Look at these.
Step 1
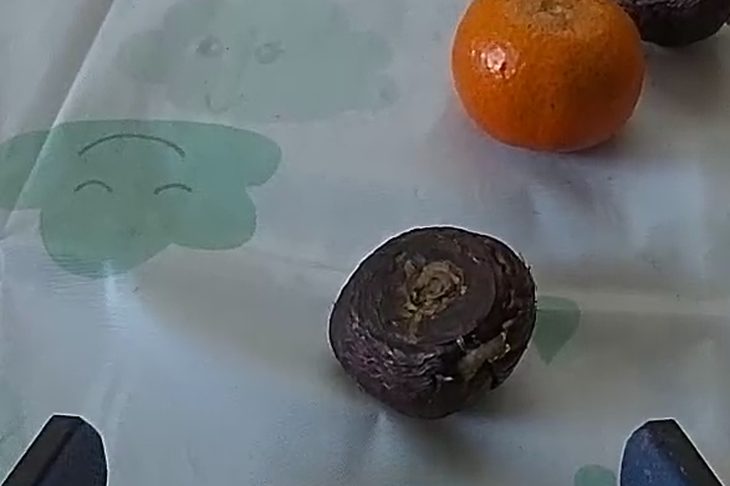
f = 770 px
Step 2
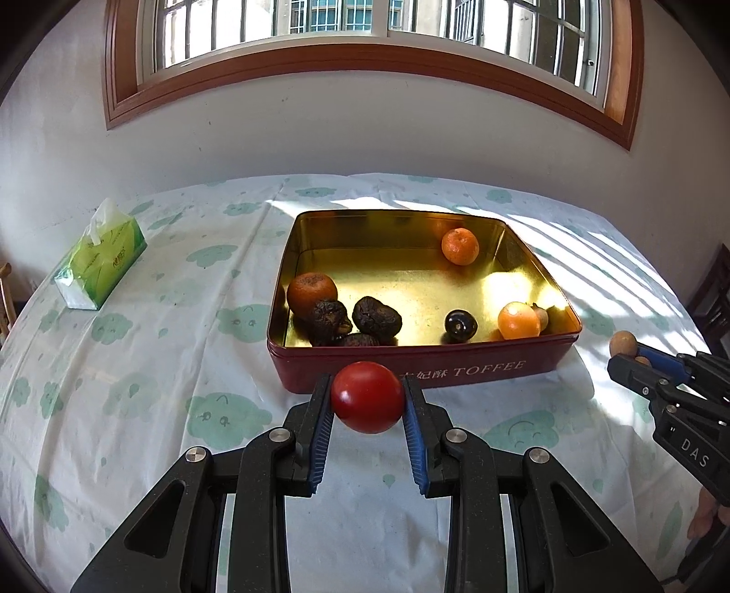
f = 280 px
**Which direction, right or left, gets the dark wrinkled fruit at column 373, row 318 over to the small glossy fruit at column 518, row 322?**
right

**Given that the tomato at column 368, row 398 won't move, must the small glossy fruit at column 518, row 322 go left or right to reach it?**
left

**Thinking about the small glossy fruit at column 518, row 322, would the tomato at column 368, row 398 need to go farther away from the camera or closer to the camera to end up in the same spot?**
farther

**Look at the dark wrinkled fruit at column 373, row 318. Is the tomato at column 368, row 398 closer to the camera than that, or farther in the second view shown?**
closer

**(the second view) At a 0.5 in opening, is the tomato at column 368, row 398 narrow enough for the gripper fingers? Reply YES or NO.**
NO

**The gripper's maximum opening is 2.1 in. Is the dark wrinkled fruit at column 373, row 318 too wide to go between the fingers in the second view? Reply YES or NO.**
NO

